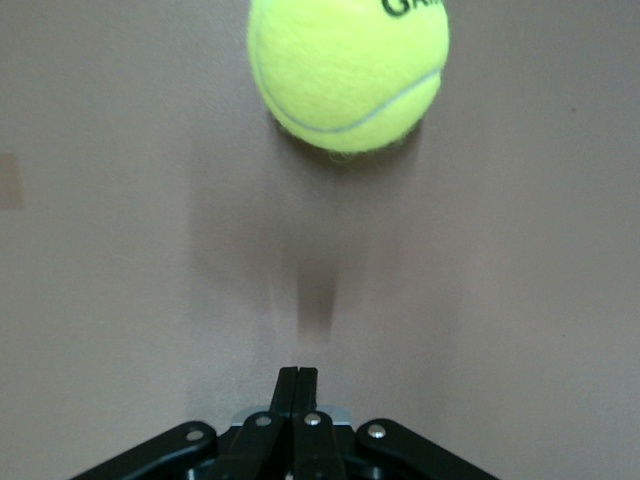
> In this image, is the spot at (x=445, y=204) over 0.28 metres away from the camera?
no
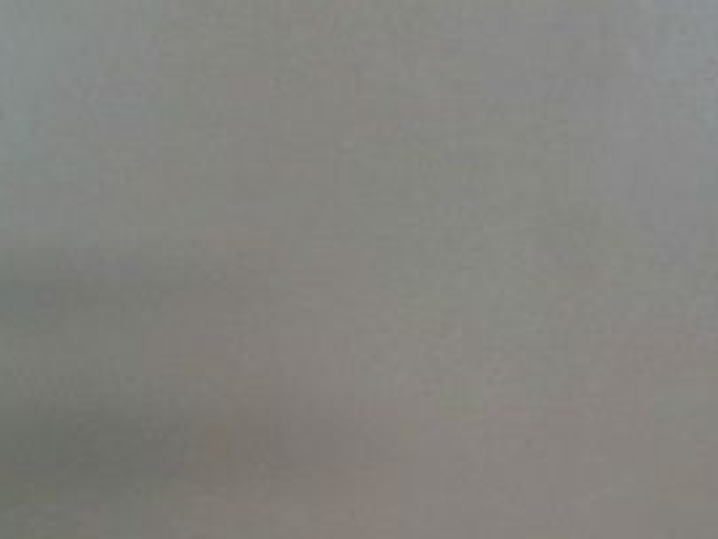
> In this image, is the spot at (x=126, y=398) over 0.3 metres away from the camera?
yes
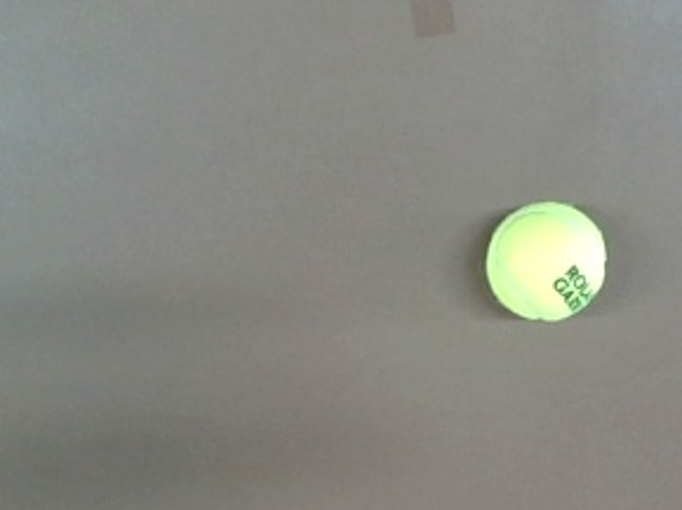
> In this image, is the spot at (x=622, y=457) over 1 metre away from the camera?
no
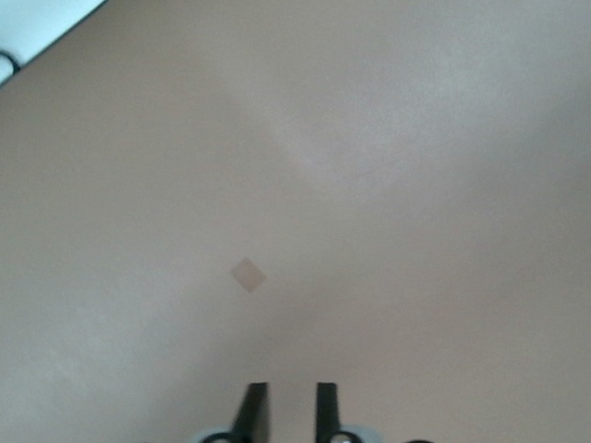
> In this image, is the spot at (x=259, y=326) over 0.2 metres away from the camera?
yes
